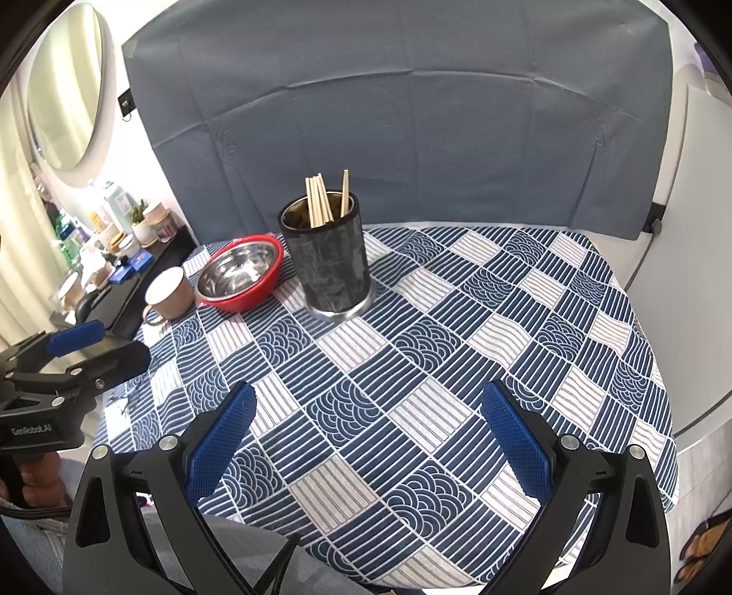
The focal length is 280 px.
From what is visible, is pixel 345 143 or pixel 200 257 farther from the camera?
pixel 200 257

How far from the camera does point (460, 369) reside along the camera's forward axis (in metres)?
0.342

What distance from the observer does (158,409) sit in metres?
0.345

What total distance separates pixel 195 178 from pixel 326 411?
1.863ft

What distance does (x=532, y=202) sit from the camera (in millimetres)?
469

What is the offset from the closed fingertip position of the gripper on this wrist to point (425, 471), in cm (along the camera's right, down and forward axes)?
(6.5, 14.5, 13.5)

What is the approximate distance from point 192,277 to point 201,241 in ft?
0.461

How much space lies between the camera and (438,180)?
475 millimetres

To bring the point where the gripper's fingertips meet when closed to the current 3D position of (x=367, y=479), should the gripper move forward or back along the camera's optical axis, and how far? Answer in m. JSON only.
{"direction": "forward", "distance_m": 0.137}

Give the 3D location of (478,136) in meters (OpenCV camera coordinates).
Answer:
(0.197, -0.292, 0.395)

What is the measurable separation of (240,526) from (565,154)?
29.97 inches

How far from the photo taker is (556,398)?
287 millimetres

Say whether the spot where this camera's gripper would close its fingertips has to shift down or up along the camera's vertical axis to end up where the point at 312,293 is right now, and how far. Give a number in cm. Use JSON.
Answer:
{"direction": "up", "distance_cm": 5.4}

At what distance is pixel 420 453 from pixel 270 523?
0.193 meters

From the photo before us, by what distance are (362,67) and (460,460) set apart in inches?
22.23

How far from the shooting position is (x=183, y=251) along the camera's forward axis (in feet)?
2.029

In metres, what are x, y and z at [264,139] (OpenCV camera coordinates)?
(-0.190, -0.312, 0.440)

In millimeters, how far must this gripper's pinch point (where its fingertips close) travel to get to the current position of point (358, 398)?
222

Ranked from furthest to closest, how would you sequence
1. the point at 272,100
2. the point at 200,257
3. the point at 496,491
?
the point at 200,257
the point at 272,100
the point at 496,491

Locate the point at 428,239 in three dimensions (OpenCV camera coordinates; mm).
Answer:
(124, -127, 523)

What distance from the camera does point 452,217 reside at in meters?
0.535

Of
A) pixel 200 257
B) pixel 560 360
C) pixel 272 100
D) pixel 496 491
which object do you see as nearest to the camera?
pixel 496 491

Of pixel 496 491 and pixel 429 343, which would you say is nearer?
pixel 496 491

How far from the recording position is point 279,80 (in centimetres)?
34.8

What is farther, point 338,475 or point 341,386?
point 341,386

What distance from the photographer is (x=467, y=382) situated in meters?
0.328

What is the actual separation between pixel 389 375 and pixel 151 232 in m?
0.684
